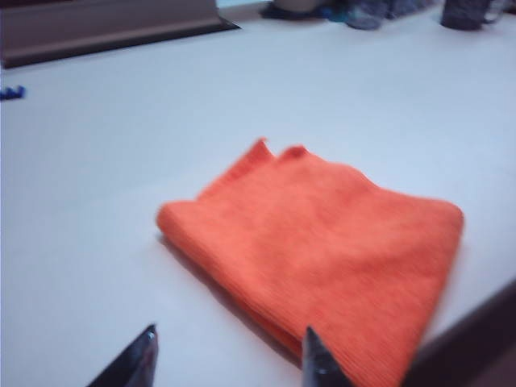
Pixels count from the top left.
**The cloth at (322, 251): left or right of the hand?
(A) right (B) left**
A

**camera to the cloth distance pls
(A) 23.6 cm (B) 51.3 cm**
A

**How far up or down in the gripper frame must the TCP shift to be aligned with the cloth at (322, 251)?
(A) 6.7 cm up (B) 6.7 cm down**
B

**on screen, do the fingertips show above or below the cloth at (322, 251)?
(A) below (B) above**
A

